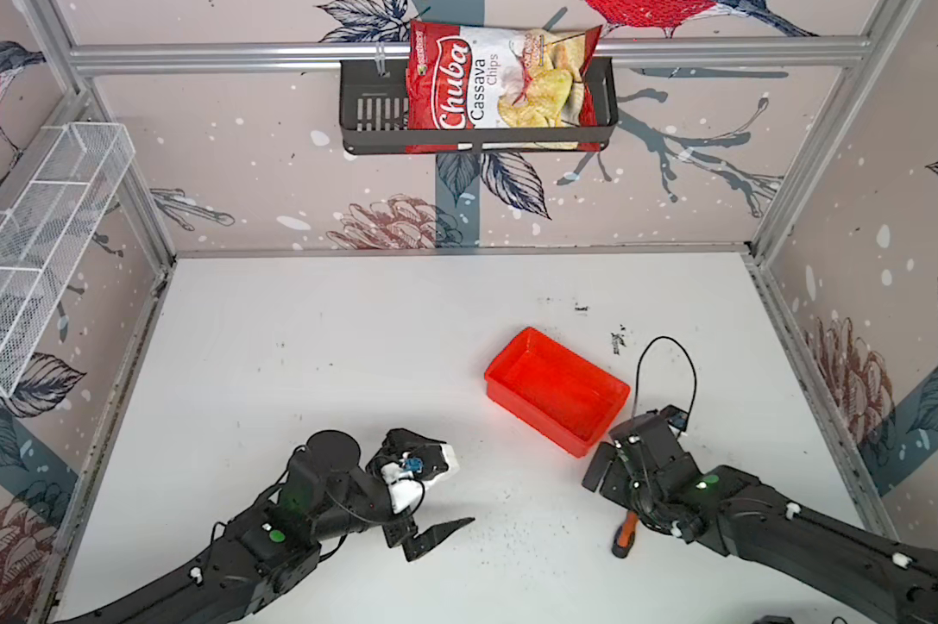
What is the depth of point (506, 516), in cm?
89.7
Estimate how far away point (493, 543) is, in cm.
86.9
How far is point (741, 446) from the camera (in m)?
0.969
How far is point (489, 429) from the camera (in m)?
0.993
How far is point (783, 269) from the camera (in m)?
1.256
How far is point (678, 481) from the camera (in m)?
0.686
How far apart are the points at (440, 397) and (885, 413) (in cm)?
67.3
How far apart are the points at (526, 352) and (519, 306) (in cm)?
11.2
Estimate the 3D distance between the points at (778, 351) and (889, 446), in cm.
21.4
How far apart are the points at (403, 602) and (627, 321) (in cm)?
61.0
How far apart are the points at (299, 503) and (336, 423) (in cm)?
37.6
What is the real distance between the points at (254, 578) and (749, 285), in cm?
101.5
